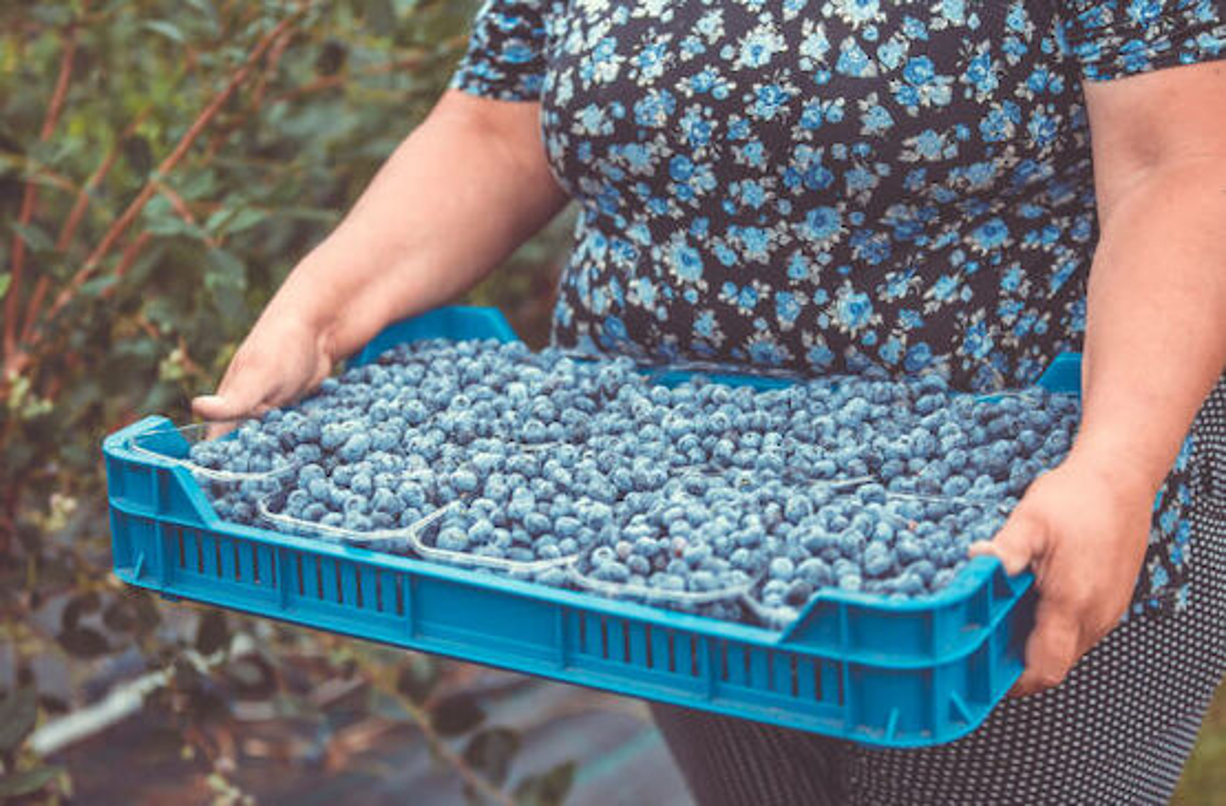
1. Which one is deeper in the image, the clear plastic punnet at pixel (897,555) or the spot at pixel (1171,588)?
spot at pixel (1171,588)
2. Find the distance between the blue plastic crate at pixel (588,632) and the spot at pixel (1001,239). [m] Number only.
0.47
3. Compute the depth of the pile of blueberry at pixel (641,473) in camera coordinates. [m] Number only.
1.47
4. In the actual world, the clear plastic punnet at pixel (897,555) is how far from the pile of blueberry at pixel (641,473)? [m] Number only.
0.22
